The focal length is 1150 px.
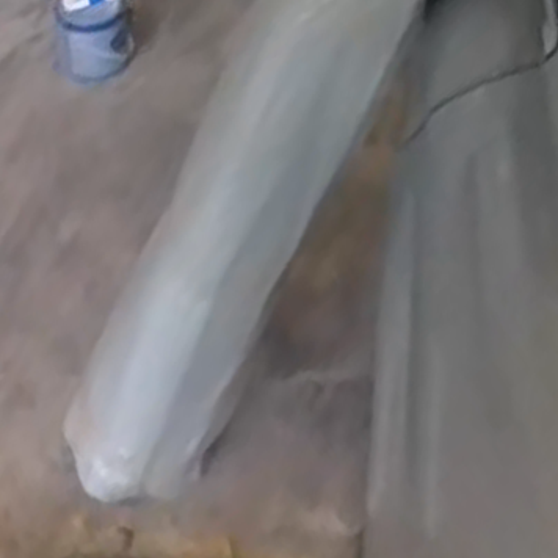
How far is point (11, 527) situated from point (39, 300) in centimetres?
47.6

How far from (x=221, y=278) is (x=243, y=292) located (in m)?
0.053

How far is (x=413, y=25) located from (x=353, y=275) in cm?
86.3

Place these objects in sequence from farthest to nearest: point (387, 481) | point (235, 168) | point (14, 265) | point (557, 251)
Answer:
point (14, 265)
point (235, 168)
point (387, 481)
point (557, 251)

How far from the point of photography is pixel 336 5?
4.019 ft

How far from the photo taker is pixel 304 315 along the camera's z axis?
220.4 cm

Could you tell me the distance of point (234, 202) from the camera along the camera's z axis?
141.6 cm

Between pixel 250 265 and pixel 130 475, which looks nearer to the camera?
pixel 250 265

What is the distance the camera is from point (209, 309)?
4.992 ft

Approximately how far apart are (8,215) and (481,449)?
1503mm

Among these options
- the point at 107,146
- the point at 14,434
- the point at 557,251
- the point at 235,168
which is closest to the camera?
the point at 557,251

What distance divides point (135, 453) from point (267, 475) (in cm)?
27.2

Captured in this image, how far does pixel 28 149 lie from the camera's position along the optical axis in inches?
98.09

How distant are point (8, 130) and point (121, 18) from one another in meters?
0.363

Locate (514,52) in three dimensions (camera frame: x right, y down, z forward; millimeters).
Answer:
(255, -244, 1232)

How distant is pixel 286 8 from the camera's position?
1259 millimetres

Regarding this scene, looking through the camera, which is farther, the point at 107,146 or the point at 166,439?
the point at 107,146

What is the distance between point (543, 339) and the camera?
1106 millimetres

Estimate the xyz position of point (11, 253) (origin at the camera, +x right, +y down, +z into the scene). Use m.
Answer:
(-0.515, -0.050, 2.215)

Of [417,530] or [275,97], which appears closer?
[417,530]

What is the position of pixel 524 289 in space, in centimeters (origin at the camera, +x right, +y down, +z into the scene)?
(24.1, 0.9, 114.1)

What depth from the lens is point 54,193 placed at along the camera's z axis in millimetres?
2446

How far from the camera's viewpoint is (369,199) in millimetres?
2179
